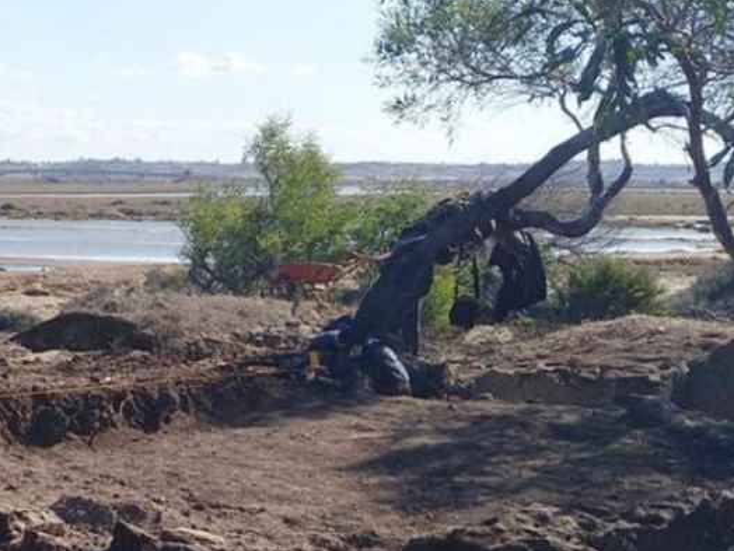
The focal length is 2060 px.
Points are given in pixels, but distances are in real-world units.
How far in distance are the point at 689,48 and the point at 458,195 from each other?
528 inches

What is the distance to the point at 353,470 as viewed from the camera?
1458 cm

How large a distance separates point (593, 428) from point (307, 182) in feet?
45.4

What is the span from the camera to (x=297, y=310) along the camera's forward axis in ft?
74.6

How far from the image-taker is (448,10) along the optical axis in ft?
24.6

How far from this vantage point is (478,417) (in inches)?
644

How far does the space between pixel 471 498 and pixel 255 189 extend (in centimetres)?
1745

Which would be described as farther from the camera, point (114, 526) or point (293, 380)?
point (293, 380)

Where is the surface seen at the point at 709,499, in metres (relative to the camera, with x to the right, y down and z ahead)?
(2.26, 1.49, 14.02)

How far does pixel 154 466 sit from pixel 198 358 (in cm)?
462

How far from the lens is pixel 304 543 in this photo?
11.8m

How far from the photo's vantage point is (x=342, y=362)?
18053 millimetres

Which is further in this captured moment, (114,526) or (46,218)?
(46,218)

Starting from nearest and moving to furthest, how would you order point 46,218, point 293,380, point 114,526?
point 114,526 < point 293,380 < point 46,218

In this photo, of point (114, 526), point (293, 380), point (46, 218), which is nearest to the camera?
point (114, 526)

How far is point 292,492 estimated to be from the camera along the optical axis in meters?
13.5

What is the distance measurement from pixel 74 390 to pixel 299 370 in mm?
2956

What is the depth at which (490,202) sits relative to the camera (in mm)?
18664

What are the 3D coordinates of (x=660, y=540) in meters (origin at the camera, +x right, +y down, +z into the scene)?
(1.83, 1.67, 13.28)

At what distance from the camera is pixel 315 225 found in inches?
1153

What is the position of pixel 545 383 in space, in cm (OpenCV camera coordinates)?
(164, 100, 1940)

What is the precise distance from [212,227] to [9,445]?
594 inches
